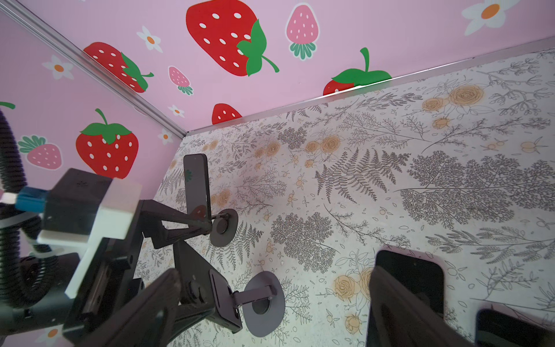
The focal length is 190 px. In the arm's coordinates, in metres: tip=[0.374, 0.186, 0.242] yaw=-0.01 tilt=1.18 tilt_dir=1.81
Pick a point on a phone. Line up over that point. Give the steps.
Phone: pixel (500, 330)
Where the gripper would land: (364, 311)
Error right in the image ≈ 0.120 m
Error up in the image ≈ -0.018 m
Image right, in the arm's axes = (cos(yaw), sin(yaw)) = (cos(-0.01), sin(-0.01)) = (1.000, -0.010)
Image up, in the arm's axes = (-sin(yaw), cos(yaw)) = (0.010, 1.000)
Move = error right * image right + error up * image up = 0.120 * (1.000, -0.010) + (-0.018) * (0.010, 1.000) = (0.120, -0.019) m
Target = tip + move = (0.374, 0.186) + (0.120, -0.019) = (0.494, 0.167) m
Length of the move = sqrt(0.120^2 + (-0.019)^2) = 0.121 m
Already lined up (within 0.02 m)? 0.121 >= 0.02, so no
